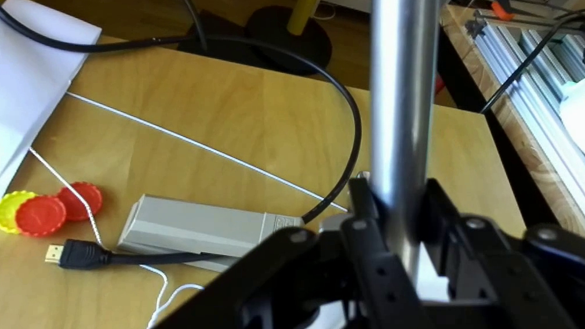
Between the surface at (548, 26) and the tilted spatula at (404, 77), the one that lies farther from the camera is the surface at (548, 26).
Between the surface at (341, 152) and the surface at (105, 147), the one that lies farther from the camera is the surface at (341, 152).
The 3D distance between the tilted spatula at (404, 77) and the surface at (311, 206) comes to 0.283 m.
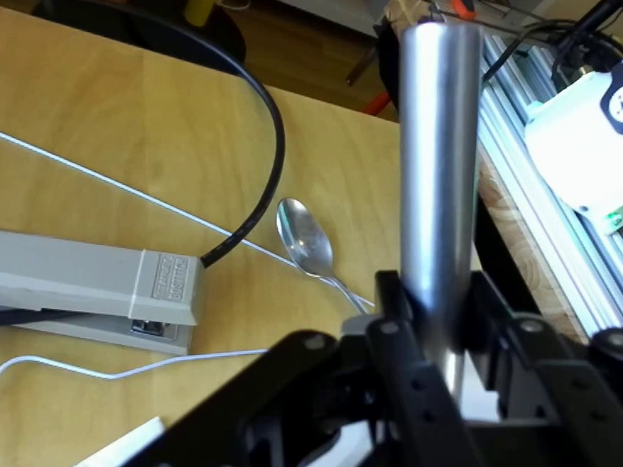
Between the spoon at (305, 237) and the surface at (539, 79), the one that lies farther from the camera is the surface at (539, 79).
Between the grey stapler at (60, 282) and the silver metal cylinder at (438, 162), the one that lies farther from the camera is the grey stapler.
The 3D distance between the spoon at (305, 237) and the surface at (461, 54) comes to 0.264 m.
